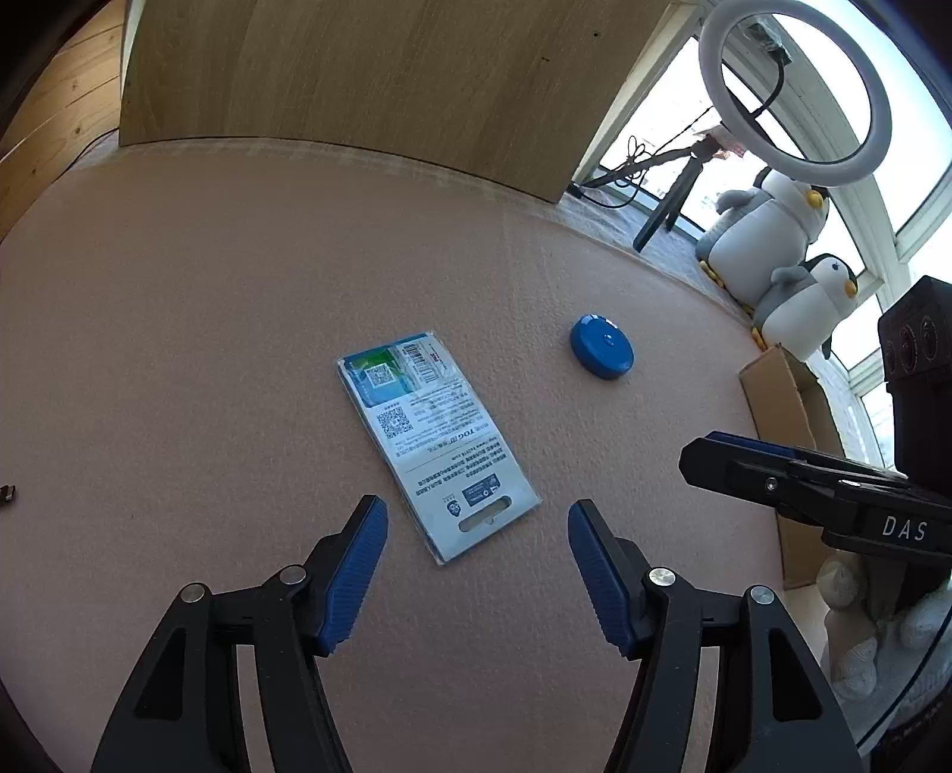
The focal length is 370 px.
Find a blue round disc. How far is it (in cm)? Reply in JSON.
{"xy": [600, 345], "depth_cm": 23.5}
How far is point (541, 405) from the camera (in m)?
0.207
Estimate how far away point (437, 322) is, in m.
0.208
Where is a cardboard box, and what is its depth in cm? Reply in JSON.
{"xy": [788, 404], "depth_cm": 27.0}
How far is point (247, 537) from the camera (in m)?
0.119
